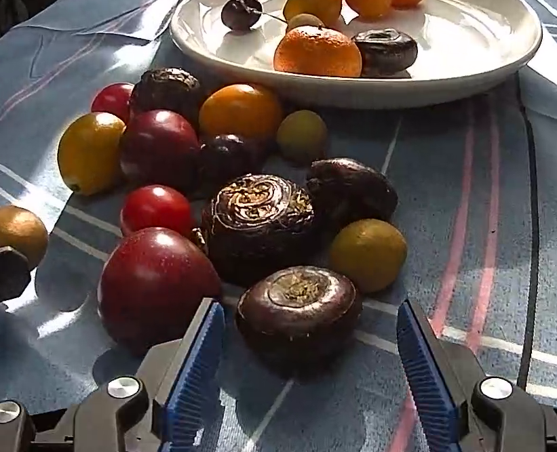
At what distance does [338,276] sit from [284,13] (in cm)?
21.6

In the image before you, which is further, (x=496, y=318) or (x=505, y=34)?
(x=505, y=34)

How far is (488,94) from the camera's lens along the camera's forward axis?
0.22m

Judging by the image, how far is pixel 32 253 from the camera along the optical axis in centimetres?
12.9

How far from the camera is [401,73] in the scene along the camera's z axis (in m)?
0.23

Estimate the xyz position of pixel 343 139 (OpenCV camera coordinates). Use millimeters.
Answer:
(32, -43, 204)

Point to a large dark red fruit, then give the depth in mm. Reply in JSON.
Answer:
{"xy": [153, 283], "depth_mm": 122}

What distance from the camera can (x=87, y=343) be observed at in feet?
0.45

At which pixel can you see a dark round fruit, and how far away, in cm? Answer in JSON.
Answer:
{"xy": [300, 310], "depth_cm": 11.9}

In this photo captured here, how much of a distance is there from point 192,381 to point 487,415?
0.214ft

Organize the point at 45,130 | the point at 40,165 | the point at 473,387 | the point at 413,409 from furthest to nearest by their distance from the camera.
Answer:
the point at 45,130
the point at 40,165
the point at 413,409
the point at 473,387

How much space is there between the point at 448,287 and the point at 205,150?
0.11 m

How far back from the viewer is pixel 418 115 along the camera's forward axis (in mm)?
213

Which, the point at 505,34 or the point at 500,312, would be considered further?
the point at 505,34

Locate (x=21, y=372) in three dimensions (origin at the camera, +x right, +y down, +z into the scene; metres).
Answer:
(-0.087, 0.050, 0.116)

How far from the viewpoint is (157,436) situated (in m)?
0.07

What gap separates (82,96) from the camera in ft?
0.88

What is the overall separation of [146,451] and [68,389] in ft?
0.20

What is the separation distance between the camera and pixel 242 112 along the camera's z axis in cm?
18.3
